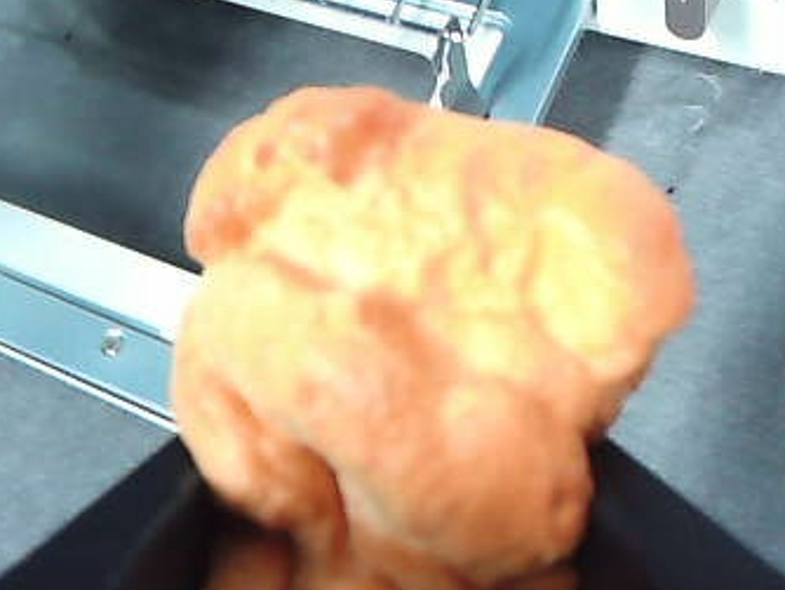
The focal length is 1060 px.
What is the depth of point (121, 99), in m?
0.387
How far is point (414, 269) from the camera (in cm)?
9.7
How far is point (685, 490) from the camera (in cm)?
28.5
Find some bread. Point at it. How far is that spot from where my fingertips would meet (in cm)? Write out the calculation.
Where the fingertips would meet: at (391, 443), depth: about 12.3 cm
Bread: at (440, 297), depth: about 9.7 cm
Ahead = object depth - fingertip depth = 9.7 - 12.3 = -2.6 cm
Right of the fingertips: about 0.4 cm
Down from the fingertips: about -2.0 cm
Distance = sqrt(ahead^2 + right^2 + down^2) = sqrt((-2.6)^2 + 0.4^2 + (-2.0)^2) = 3.3 cm
